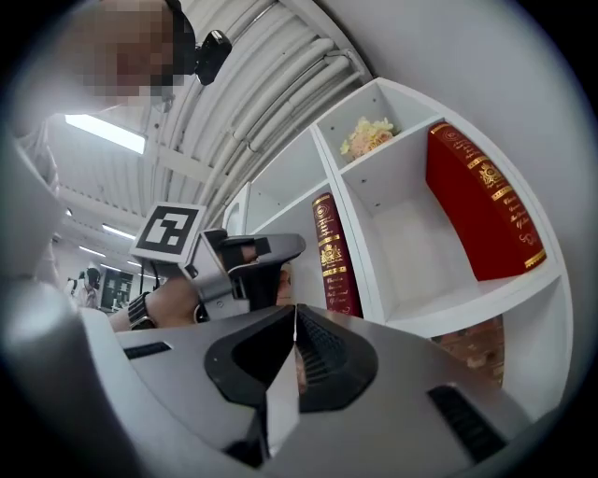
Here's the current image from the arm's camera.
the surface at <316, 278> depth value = 542 mm.
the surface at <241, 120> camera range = 1084 mm.
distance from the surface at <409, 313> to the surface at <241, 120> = 1723 mm.
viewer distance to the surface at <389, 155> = 241 mm.
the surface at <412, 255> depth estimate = 336 mm.
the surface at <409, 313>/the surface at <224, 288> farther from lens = The surface at <409, 313>.
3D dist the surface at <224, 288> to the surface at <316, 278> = 464 mm.
